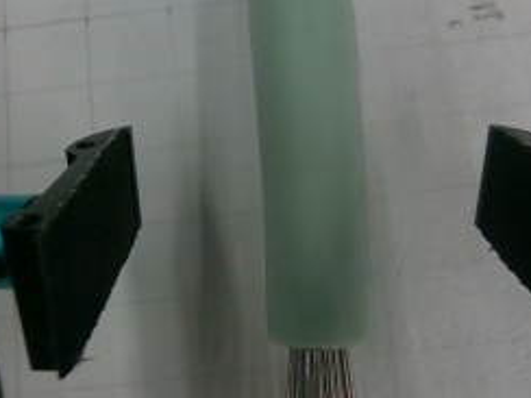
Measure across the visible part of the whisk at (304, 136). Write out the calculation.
True size ≈ 2.4 cm
Endpoints: (260, 139), (362, 133)
Size in pixels = √((362 - 260)² + (139 - 133)²) = 102 px
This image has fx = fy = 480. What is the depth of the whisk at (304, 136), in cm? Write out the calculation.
Distance = focal length · true size / size in pixels = 480 · 2.4 / 102 = 11.3 cm
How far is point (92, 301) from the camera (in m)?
0.077
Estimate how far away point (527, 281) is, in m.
0.084
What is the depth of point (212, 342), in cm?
12.0
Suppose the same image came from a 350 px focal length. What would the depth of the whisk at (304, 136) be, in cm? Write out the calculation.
Distance = focal length · true size / size in pixels = 350 · 2.4 / 102 = 8.2 cm
